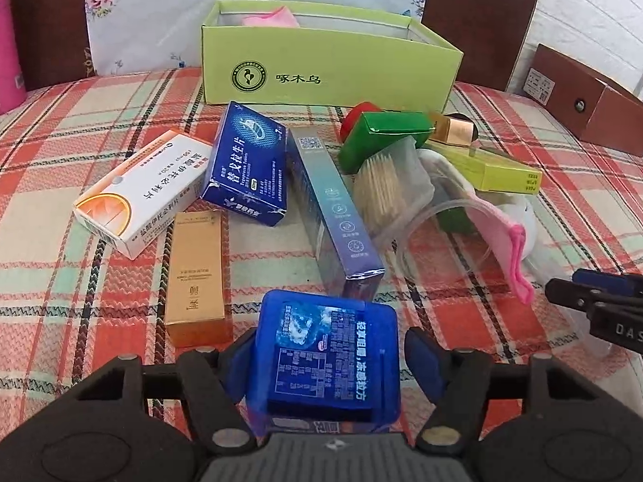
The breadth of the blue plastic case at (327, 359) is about 2.1 inches.
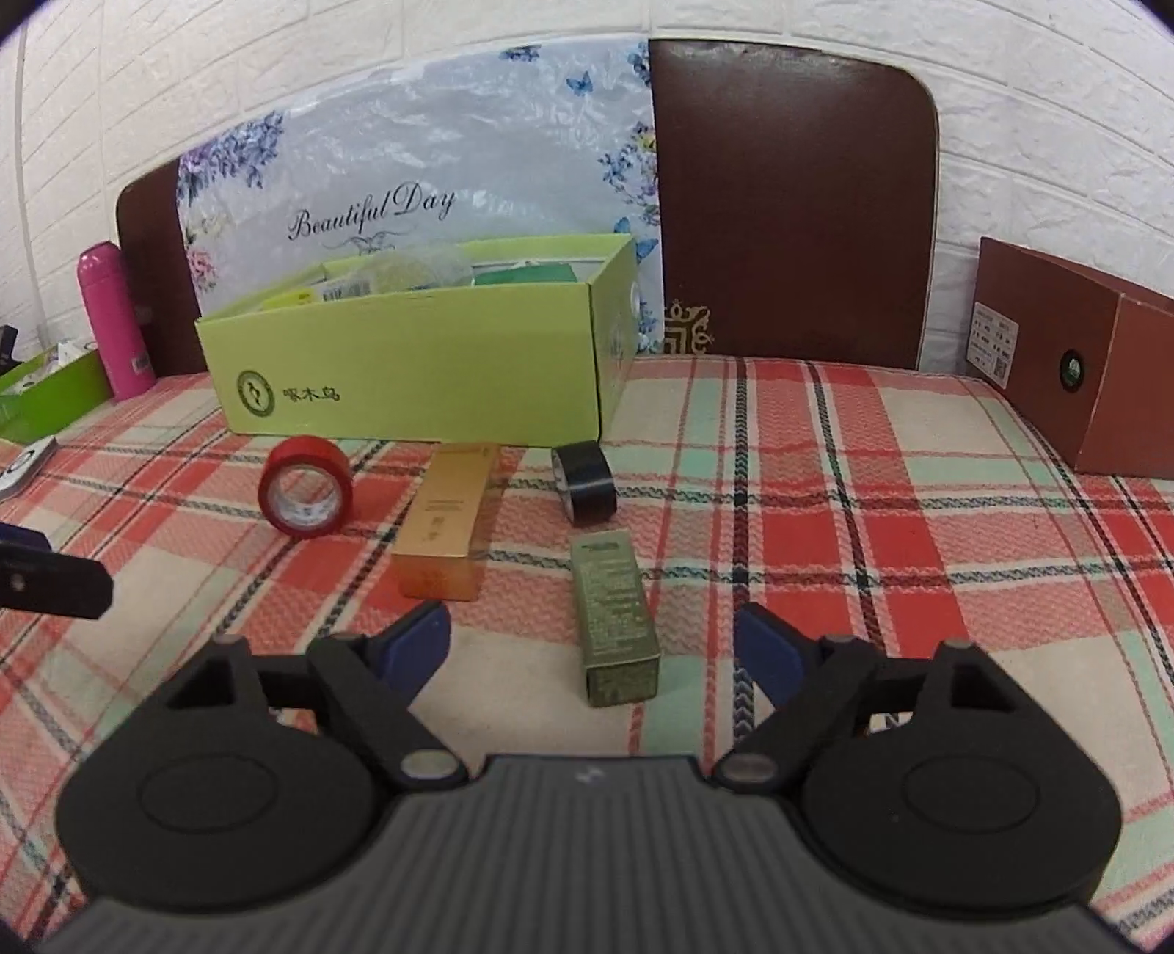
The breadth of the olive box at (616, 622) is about 0.9 inches.
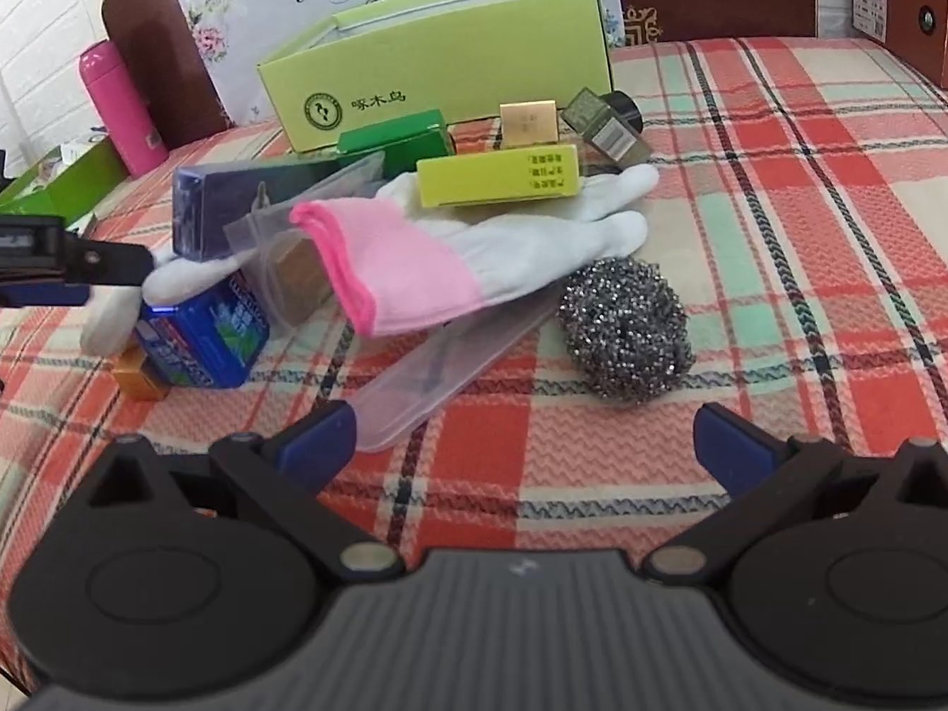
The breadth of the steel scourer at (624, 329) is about 1.7 inches.
